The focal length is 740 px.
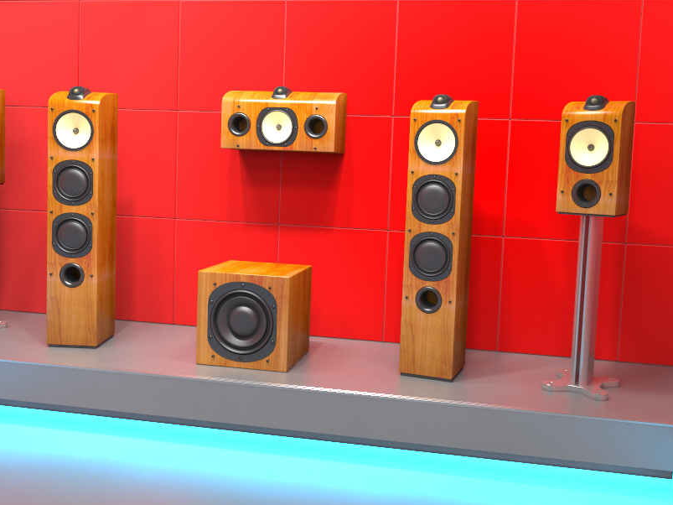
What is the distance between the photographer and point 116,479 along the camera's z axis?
241 cm

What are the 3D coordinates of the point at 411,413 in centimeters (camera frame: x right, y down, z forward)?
(25, 54, 253)

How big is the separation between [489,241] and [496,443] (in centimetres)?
99

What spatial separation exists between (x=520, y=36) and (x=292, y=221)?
1.27 m

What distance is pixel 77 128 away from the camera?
9.71ft

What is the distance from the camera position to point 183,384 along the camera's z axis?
2688mm

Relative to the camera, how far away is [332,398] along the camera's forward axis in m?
2.58

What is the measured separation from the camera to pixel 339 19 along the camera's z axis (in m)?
3.22

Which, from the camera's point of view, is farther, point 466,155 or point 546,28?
point 546,28

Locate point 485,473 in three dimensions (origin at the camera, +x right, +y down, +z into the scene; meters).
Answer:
(0.51, 0.75, 2.56)

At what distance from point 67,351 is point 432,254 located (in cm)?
149

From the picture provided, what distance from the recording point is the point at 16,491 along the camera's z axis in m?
2.30

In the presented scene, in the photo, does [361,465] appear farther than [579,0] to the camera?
No

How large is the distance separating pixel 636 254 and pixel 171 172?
2.09 meters

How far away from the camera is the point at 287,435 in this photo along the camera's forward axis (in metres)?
2.84

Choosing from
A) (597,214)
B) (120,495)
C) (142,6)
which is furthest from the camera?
(142,6)

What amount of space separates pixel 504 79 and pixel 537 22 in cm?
27

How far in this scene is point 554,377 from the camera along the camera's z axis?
285cm

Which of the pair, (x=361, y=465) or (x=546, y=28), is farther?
(x=546, y=28)

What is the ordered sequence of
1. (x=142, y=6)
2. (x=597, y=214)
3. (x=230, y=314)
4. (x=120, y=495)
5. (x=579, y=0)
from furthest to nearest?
(x=142, y=6)
(x=579, y=0)
(x=230, y=314)
(x=597, y=214)
(x=120, y=495)

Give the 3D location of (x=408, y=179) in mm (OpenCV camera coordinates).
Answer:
(266, -270, 2726)

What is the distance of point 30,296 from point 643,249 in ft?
9.33

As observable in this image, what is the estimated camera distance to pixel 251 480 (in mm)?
2438
